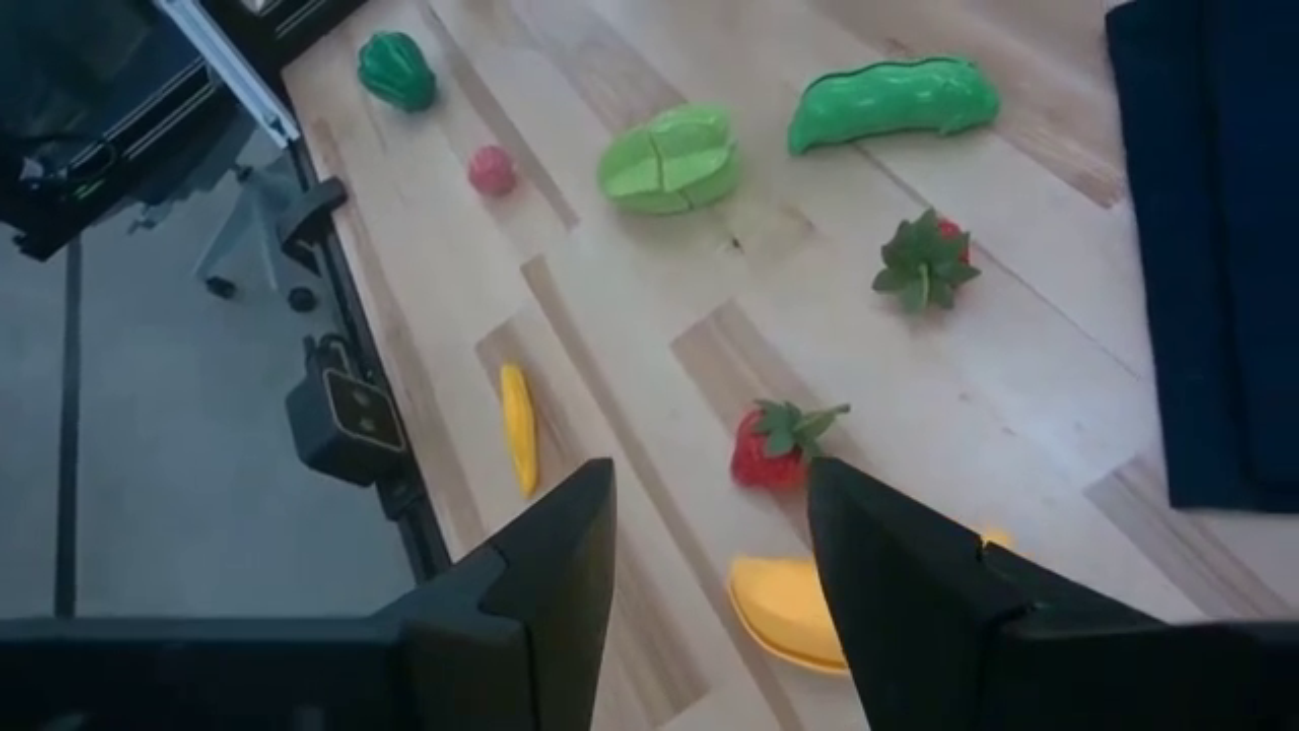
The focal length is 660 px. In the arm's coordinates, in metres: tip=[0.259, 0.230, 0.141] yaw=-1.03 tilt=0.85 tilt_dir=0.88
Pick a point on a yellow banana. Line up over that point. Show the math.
Yellow banana: at (782, 610)
Where the gripper would land: (834, 586)
Error right in the image ≈ -0.015 m
Error up in the image ≈ -0.011 m
Image right, in the arm's axes = (cos(yaw), sin(yaw)) = (cos(-1.03), sin(-1.03)) = (0.515, -0.857)
Image up, in the arm's axes = (-sin(yaw), cos(yaw)) = (0.857, 0.515)
Move = error right × image right + error up × image up = -0.015 × (0.515, -0.857) + (-0.011) × (0.857, 0.515) = (-0.017, 0.007) m
New position = tip + move = (0.259, 0.230) + (-0.017, 0.007) = (0.242, 0.237) m
Distance to move = √((-0.017)² + 0.007²) = 0.018 m
Lined up already (within 0.02 m)? 0.018 < 0.02, so yes
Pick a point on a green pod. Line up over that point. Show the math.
Green pod: at (892, 102)
Where the gripper would land: (834, 586)
Error right in the image ≈ 0.050 m
Error up in the image ≈ 0.207 m
Image right, in the arm's axes = (cos(yaw), sin(yaw)) = (cos(-1.03), sin(-1.03)) = (0.515, -0.857)
Image up, in the arm's axes = (-sin(yaw), cos(yaw)) = (0.857, 0.515)
Move = error right × image right + error up × image up = 0.050 × (0.515, -0.857) + 0.207 × (0.857, 0.515) = (0.203, 0.064) m
New position = tip + move = (0.259, 0.230) + (0.203, 0.064) = (0.462, 0.294) m
Distance to move = √(0.203² + 0.064²) = 0.213 m
Lined up already (within 0.02 m)? 0.213 ≥ 0.02, so no
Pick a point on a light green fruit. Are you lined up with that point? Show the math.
Light green fruit: at (670, 159)
Where the gripper would land: (834, 586)
Error right in the image ≈ -0.053 m
Error up in the image ≈ 0.194 m
Image right, in the arm's axes = (cos(yaw), sin(yaw)) = (cos(-1.03), sin(-1.03)) = (0.515, -0.857)
Image up, in the arm's axes = (-sin(yaw), cos(yaw)) = (0.857, 0.515)
Move = error right × image right + error up × image up = -0.053 × (0.515, -0.857) + 0.194 × (0.857, 0.515) = (0.139, 0.145) m
New position = tip + move = (0.259, 0.230) + (0.139, 0.145) = (0.398, 0.375) m
Distance to move = √(0.139² + 0.145²) = 0.201 m
Lined up (within 0.02 m)? 0.201 ≥ 0.02, so no
